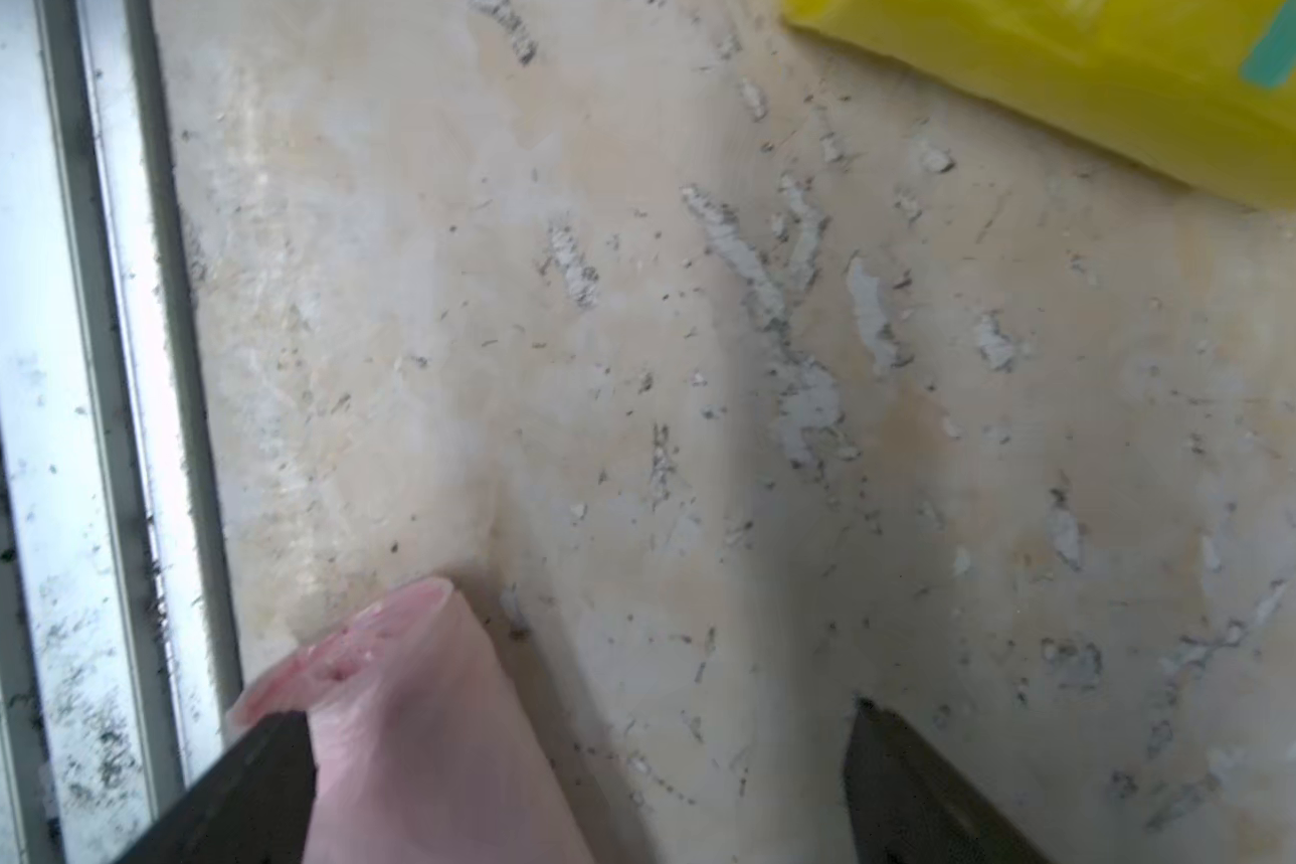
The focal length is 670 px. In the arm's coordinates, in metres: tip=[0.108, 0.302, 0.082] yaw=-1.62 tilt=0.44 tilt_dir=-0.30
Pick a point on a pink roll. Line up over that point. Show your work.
Pink roll: at (454, 822)
Spot straight below the gripper: (531, 570)
Offset right in the image ≈ -0.017 m
Offset up in the image ≈ -0.036 m
Image right, in the arm's axes = (cos(yaw), sin(yaw)) = (cos(-1.62), sin(-1.62)) = (-0.049, -0.999)
Image up, in the arm's axes = (-sin(yaw), cos(yaw)) = (0.999, -0.049)
Move = offset right × image right + offset up × image up = -0.017 × (-0.049, -0.999) + (-0.036) × (0.999, -0.049) = (-0.035, 0.019) m
Goal = tip + move = (0.108, 0.302) + (-0.035, 0.019) = (0.073, 0.321) m
Distance to move = √((-0.035)² + 0.019²) = 0.040 m
Lined up to begin with (within 0.02 m)? 0.040 ≥ 0.02, so no
